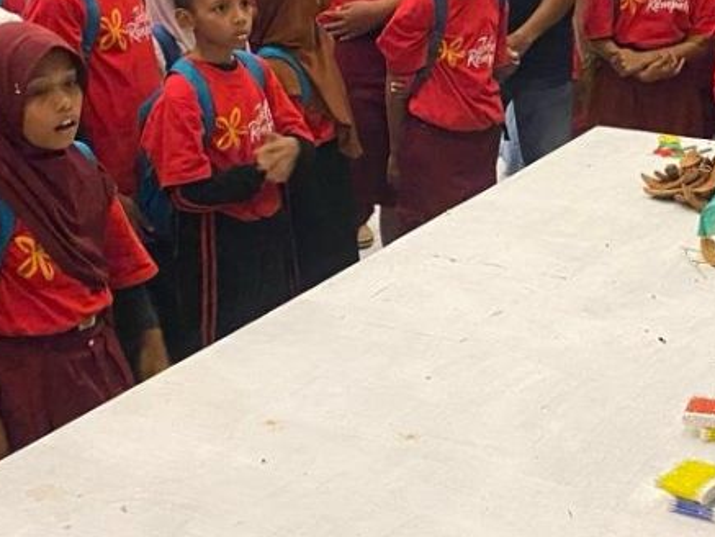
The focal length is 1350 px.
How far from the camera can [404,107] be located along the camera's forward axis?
3.58 meters

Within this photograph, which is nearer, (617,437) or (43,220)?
(617,437)

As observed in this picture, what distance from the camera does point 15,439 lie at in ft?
8.07

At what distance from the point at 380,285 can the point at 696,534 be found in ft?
3.01

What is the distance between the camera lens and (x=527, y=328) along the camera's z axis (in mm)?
2195

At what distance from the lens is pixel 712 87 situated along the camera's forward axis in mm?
3859

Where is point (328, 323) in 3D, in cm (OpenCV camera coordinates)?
(-4, 9, 225)

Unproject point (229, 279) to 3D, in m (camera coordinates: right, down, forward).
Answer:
(-0.27, 0.02, 2.99)

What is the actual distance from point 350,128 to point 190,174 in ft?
2.08

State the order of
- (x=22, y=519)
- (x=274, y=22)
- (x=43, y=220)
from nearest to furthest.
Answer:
(x=22, y=519)
(x=43, y=220)
(x=274, y=22)

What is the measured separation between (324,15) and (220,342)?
1.53 meters

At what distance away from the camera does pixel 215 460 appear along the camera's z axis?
184 cm

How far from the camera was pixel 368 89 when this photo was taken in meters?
3.70

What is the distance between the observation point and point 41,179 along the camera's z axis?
236 cm

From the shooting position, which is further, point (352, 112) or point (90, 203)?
point (352, 112)

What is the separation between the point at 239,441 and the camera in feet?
6.21

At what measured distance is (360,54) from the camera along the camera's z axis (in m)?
3.65

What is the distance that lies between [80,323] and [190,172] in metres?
0.46

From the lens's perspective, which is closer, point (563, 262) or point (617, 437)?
point (617, 437)

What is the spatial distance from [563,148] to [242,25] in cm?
87

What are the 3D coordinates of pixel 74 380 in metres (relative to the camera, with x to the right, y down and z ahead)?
(-0.48, 0.19, 2.43)

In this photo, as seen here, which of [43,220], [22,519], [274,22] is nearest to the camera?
[22,519]

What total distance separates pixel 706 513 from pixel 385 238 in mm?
2476
